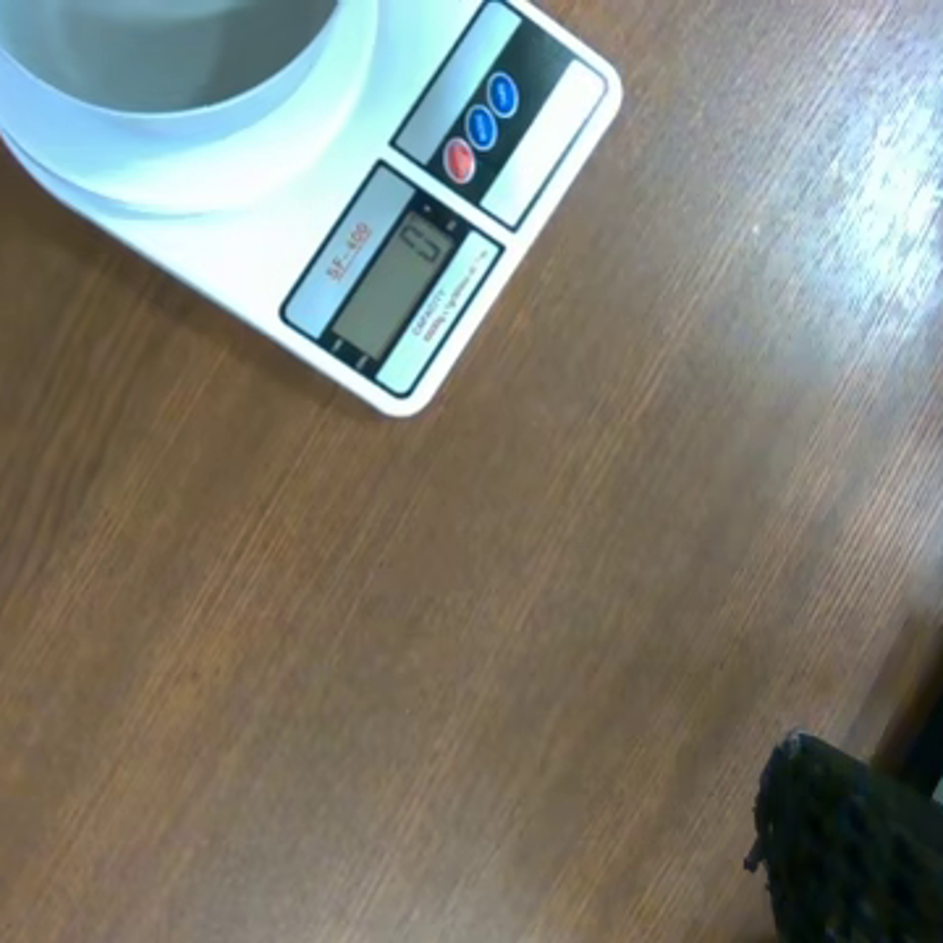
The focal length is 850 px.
fingertips to the scale at (341, 213) (cm) = 24
the display at (402, 276) L-R distance from jaws (cm; use signs: + is right) = 1
forward reach from the jaw tips to the display at (402, 276) (cm) = 24
